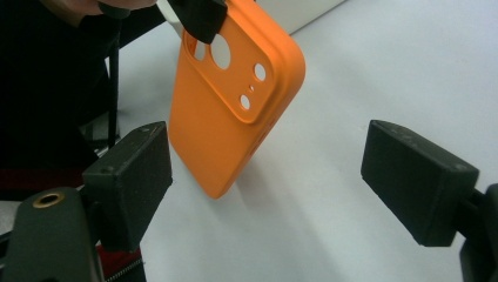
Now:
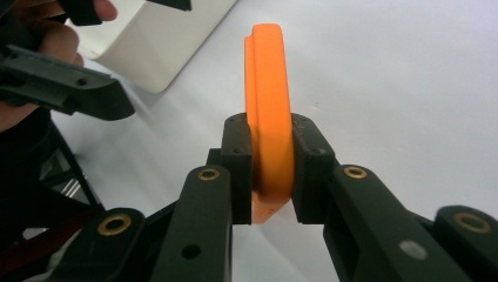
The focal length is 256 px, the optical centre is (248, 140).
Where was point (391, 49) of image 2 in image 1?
[457, 97]
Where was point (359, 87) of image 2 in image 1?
[414, 123]
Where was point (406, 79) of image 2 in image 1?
[468, 127]
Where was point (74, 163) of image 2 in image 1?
[113, 118]
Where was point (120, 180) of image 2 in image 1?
hidden
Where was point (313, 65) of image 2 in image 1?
[370, 91]
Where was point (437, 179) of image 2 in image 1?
hidden
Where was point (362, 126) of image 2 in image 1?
hidden
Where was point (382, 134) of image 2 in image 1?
hidden
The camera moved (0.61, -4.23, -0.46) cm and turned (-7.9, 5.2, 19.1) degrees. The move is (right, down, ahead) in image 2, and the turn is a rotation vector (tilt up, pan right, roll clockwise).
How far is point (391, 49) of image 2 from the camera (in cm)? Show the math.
In image 1: (457, 97)
Lens distortion: small
With the camera's turn undone = (457, 97) rotated by (7.9, -5.2, -19.1) degrees = (400, 2)
Disparity in y = 2 - 49 = -47 px
Pixels from centre = 2 - 140 = -138 px
Depth = (focal length × move down - pixels from centre × move ahead) / disparity = (256 × (-4.23) - (-138) × (-0.46)) / (-47) = (-1082.88 - 63.48) / (-47) = -1146.36 / (-47) = 24.4 cm
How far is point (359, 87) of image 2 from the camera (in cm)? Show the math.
In image 1: (414, 123)
Lens distortion: small
With the camera's turn undone = (414, 123) rotated by (7.9, -5.2, -19.1) degrees = (368, 40)
Disparity in y = 40 - 87 = -47 px
Pixels from centre = 40 - 140 = -100 px
Depth = (focal length × move down - pixels from centre × move ahead) / disparity = (256 × (-4.23) - (-100) × (-0.46)) / (-47) = (-1082.88 - 46) / (-47) = -1128.88 / (-47) = 24.0 cm
